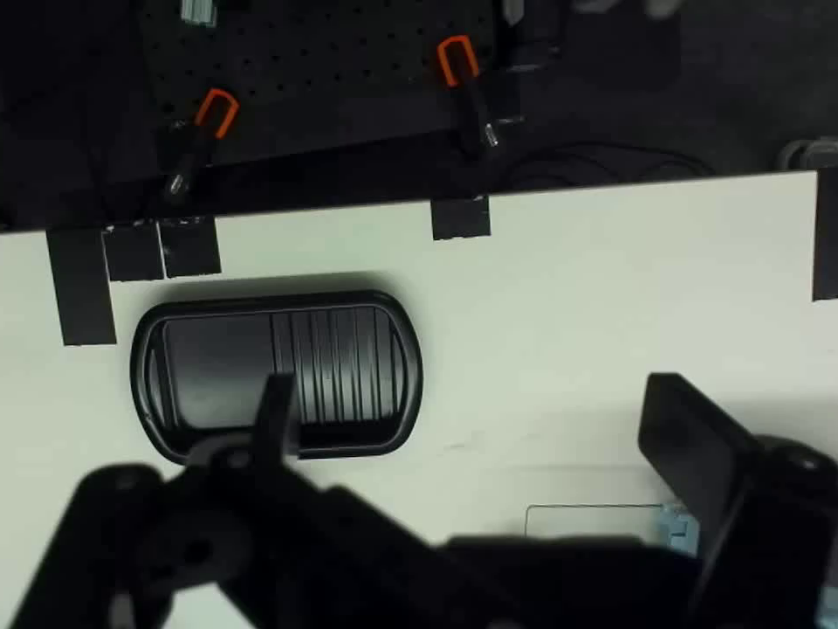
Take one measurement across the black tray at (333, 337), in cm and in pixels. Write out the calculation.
Actual size ≈ 26.1 cm
Opposite edges: (132, 385), (421, 370)
Apparent size = √((421 - 132)² + (385 - 370)²) = 289 px
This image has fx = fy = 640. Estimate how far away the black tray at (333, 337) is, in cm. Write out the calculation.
Distance from the camera = focal length · actual size / apparent size = 640 · 26.1 / 289 = 57.8 cm
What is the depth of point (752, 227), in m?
0.546
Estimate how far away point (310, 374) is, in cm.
58.8
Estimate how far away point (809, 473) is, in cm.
11.0
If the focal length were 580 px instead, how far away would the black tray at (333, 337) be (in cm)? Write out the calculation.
Distance from the camera = focal length · actual size / apparent size = 580 · 26.1 / 289 = 52.4 cm
